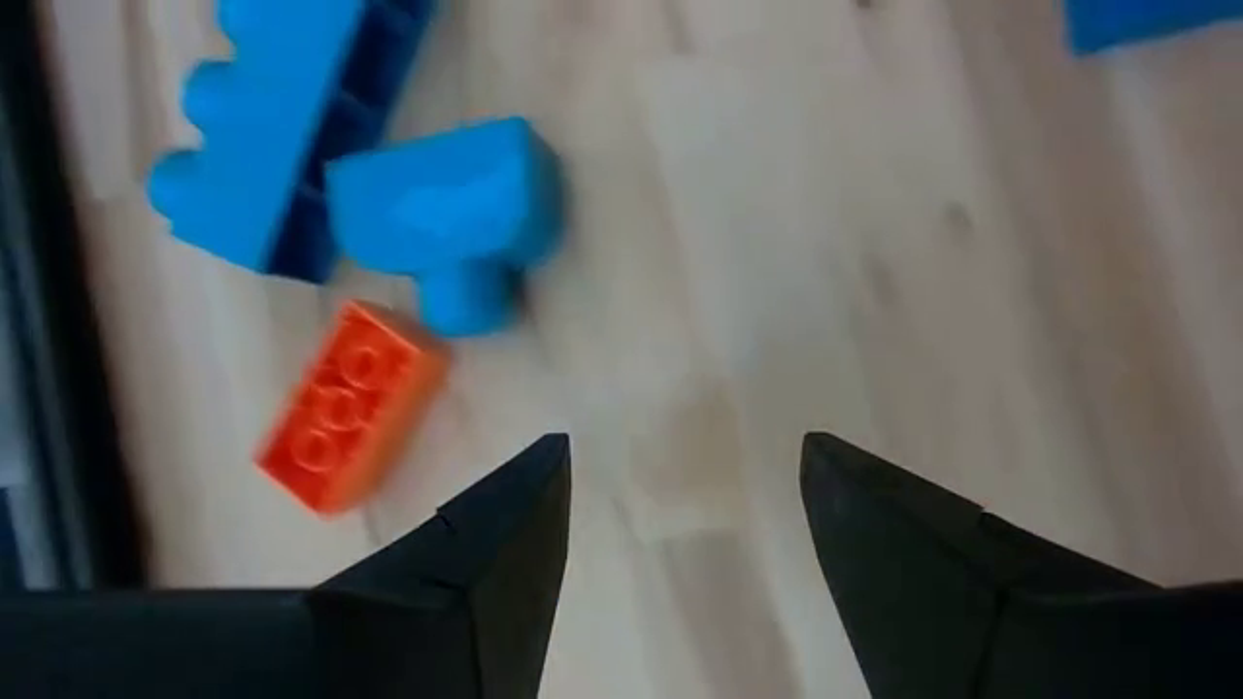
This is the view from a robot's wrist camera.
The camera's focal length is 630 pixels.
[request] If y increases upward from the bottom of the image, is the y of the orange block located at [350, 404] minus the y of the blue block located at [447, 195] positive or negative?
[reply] Negative.
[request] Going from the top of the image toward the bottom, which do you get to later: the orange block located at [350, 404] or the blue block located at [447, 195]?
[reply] The orange block.
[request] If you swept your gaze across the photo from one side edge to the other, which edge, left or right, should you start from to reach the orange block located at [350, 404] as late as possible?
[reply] Right.
